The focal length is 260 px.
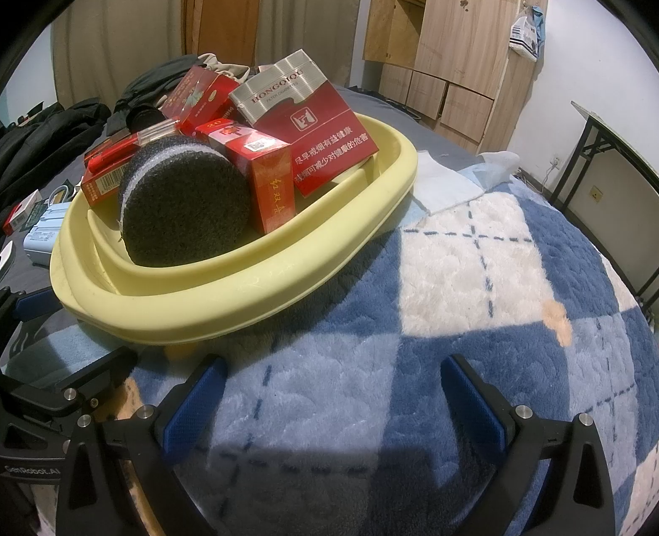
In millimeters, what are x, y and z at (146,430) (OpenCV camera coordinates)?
(-58, 49, 58)

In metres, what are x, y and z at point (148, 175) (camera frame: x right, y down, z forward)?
(-0.092, -0.050, 0.108)

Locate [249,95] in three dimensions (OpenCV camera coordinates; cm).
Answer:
(-5.7, -12.4, 15.6)

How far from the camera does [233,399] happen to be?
0.332ft

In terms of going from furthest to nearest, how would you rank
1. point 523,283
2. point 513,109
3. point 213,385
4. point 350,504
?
point 513,109, point 523,283, point 213,385, point 350,504

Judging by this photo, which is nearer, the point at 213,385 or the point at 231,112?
the point at 213,385

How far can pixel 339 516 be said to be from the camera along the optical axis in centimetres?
6.9

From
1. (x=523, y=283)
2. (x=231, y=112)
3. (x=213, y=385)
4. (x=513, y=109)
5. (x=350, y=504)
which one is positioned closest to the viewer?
(x=350, y=504)

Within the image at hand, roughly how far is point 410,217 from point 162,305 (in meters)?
0.160

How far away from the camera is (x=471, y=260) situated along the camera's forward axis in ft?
0.506

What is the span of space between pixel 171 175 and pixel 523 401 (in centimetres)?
20.9

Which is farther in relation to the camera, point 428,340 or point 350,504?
point 428,340

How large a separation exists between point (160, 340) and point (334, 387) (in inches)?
2.91

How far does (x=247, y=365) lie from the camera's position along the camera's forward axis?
11.3 cm

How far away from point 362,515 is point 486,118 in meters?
1.828

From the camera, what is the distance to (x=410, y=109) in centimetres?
171.3

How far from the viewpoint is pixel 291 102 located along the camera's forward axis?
0.165m

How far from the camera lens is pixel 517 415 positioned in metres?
0.062

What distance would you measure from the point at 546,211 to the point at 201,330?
0.294 m

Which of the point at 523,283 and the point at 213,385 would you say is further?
the point at 523,283

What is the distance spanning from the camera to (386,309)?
132 mm

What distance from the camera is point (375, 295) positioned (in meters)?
0.138

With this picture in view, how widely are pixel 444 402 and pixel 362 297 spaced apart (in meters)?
0.067
